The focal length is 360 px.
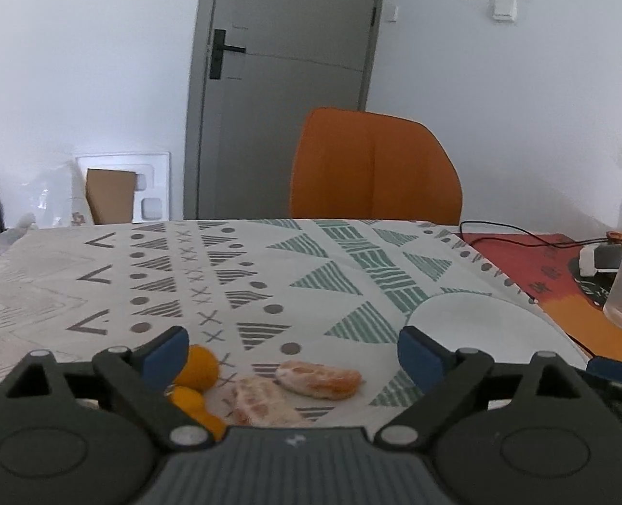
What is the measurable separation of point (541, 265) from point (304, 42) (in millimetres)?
1454

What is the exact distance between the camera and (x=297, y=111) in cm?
166.3

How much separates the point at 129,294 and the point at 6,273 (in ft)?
0.58

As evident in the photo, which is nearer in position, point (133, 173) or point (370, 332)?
point (370, 332)

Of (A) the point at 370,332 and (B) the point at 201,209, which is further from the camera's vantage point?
(B) the point at 201,209

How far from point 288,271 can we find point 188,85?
1.36m

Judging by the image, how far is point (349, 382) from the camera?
0.27 meters

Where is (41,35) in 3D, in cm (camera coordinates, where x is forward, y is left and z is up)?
(102.9, 118.9, 96.4)

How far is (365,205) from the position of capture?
2.851ft

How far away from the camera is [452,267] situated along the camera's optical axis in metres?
0.50

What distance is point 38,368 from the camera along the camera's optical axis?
2.85 inches

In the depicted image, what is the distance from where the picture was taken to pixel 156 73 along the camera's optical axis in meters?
1.35

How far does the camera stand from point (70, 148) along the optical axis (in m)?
1.34

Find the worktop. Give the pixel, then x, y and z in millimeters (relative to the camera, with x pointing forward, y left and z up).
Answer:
(58, 271), at (341, 292, -24)

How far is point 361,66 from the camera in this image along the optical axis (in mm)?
1660

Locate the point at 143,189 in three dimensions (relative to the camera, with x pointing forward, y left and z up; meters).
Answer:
(1.549, 0.787, 0.299)

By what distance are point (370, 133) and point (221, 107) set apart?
3.125 ft

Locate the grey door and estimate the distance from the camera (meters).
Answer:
(289,69), 1.547 meters

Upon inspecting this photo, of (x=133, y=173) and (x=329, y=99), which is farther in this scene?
(x=329, y=99)
